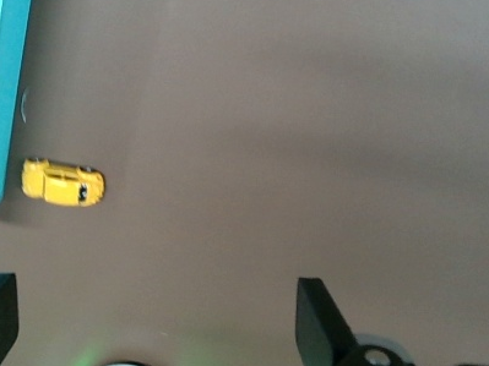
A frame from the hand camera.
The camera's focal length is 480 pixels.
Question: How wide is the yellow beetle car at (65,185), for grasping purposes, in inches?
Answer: 1.9in

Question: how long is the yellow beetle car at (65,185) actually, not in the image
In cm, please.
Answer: 10.5cm

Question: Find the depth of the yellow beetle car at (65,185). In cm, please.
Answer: 59.6cm

